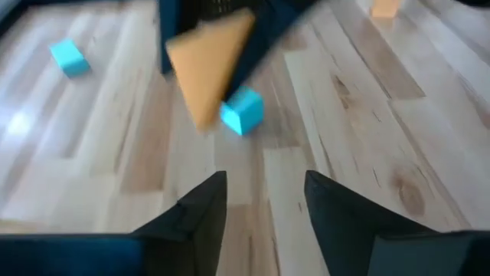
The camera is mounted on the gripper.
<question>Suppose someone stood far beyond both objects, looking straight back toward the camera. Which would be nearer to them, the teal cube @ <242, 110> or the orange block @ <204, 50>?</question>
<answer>The teal cube</answer>
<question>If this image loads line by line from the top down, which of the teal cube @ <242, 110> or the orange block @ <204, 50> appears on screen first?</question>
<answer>The orange block</answer>
